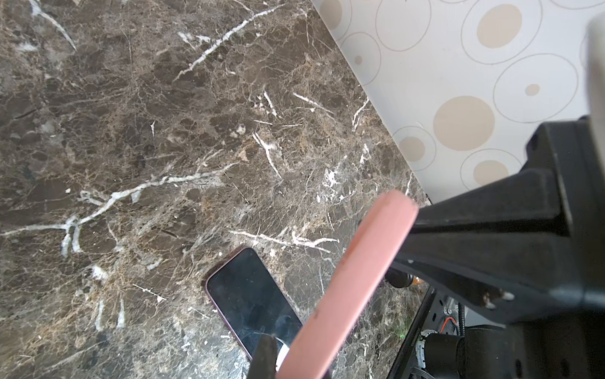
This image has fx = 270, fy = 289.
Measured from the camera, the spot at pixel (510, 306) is one hundred twenty-one millimetres away.
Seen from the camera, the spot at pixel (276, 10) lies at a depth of four hundred seventy-seven millimetres.
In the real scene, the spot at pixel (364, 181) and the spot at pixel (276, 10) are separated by three hundred seventeen millimetres, point to point.
